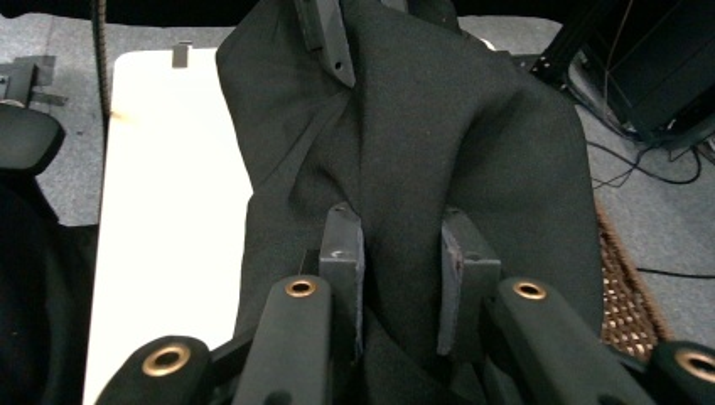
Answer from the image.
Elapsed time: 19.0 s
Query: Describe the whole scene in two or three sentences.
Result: A dark gripper reaches in from the bottom of the view, with its jaws on either side of a fold in a large black cloth. The cloth is draped over a bright white surface, with part of a brown woven basket showing at the right. Grey carpet, black cables and other dark equipment are visible around the edges.
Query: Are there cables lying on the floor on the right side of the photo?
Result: Yes, black cables.
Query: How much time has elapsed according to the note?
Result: The elapsed time is 19.0 s.
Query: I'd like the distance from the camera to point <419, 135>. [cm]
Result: 8.8
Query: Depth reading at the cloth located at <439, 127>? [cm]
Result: 8.9
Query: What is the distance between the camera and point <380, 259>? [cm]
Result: 8.7
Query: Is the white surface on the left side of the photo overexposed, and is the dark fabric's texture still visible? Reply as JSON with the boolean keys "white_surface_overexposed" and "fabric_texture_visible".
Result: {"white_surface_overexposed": true, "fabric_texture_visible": true}
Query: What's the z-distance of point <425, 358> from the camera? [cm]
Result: 8.7
